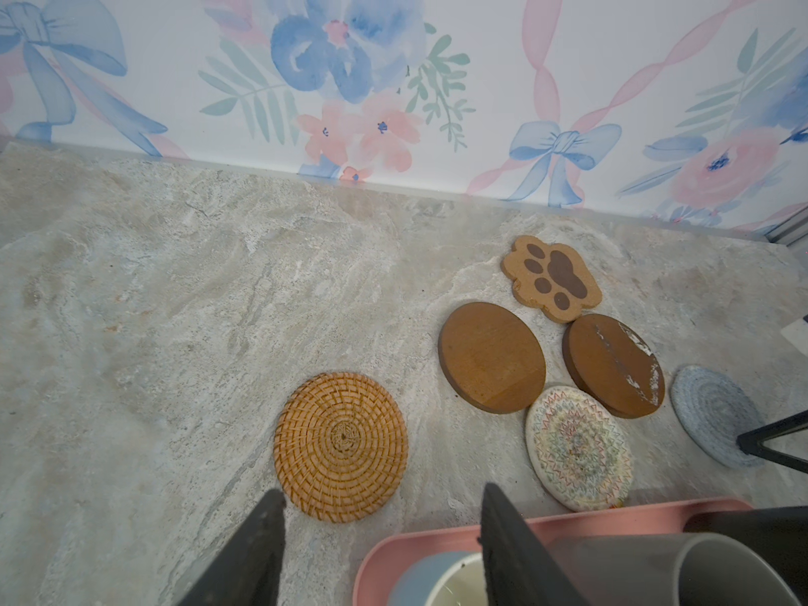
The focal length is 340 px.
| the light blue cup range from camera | 0.17 m |
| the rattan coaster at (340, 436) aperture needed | 0.10 m |
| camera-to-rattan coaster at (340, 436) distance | 0.27 m |
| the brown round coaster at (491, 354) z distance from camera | 0.33 m |
